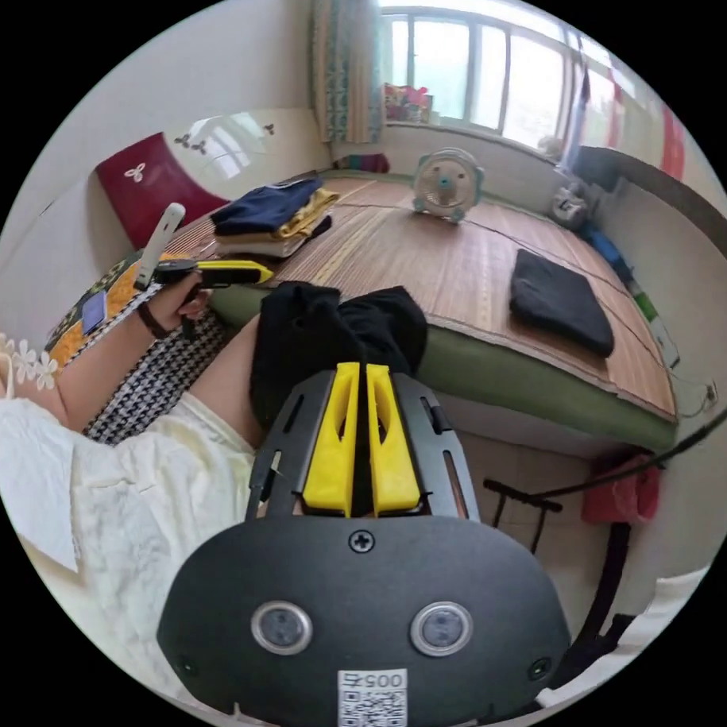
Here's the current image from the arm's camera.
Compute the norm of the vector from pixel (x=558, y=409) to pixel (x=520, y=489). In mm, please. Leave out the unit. 550
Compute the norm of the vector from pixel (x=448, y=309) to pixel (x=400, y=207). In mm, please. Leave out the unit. 796
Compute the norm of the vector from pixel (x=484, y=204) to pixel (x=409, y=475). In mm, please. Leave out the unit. 1791
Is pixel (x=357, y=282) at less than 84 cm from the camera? Yes
